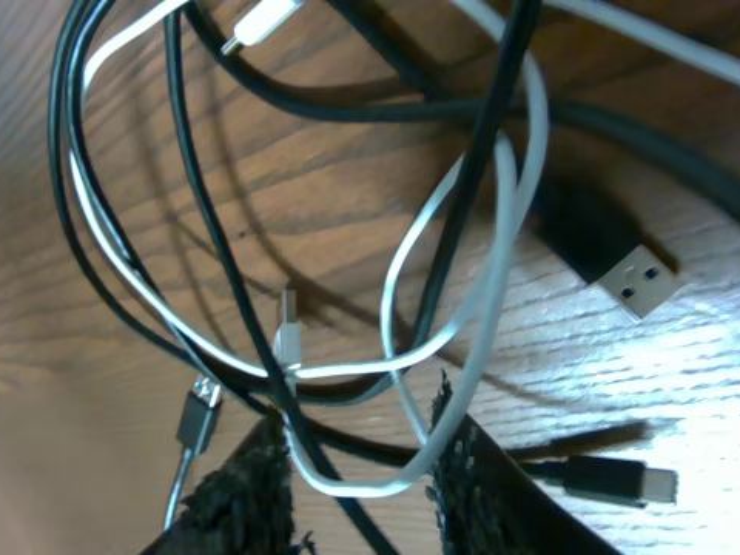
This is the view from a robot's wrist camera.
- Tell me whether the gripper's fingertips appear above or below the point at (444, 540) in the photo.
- above
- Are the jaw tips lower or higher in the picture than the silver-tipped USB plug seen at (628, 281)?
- lower
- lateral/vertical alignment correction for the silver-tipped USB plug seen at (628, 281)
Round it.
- right 6 cm, up 2 cm
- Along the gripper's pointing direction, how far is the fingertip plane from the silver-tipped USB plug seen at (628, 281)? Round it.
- approx. 3 cm
